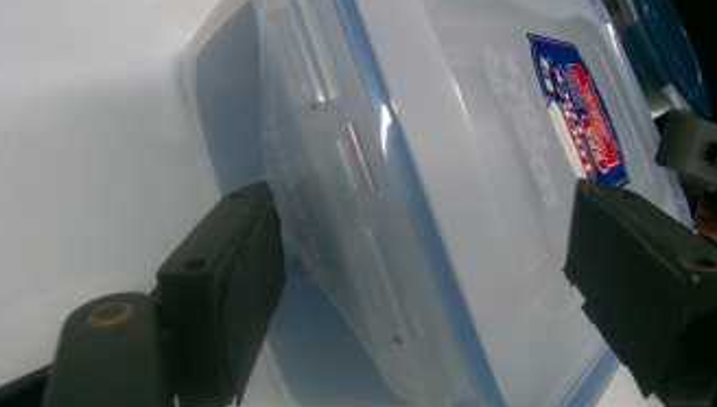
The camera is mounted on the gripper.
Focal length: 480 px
> Please determine how far apart the point at x=79, y=44 and the point at x=510, y=217 are. I need it in cm.
Approximately 11.1 cm.
> Am I right that the point at x=510, y=217 is closer to the camera than the point at x=147, y=14, or not?
Yes.
> what depth is the point at x=558, y=246 at
I need it in cm.
Approximately 9.9 cm.
> What's the camera depth reading for the point at x=361, y=27? I need it in cm.
Approximately 8.3 cm.
> Depth of the point at x=398, y=132 from the viewer? I need it in cm.
Approximately 8.0 cm.
